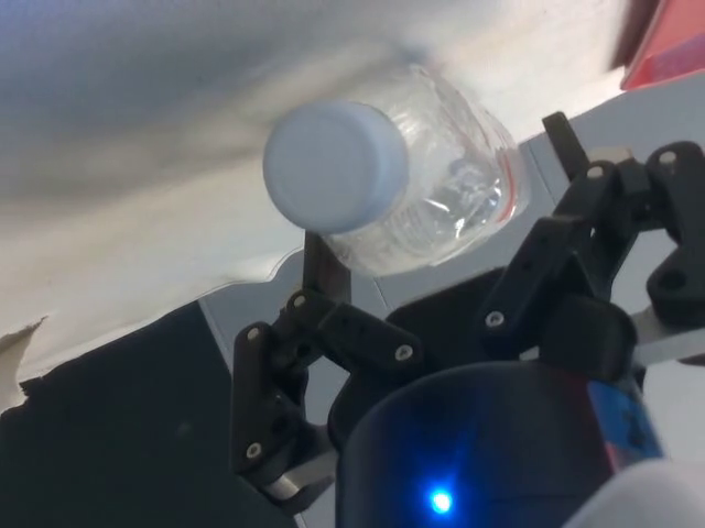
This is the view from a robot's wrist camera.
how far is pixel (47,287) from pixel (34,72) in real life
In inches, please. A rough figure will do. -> ~10in
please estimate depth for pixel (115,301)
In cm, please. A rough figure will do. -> ~53cm
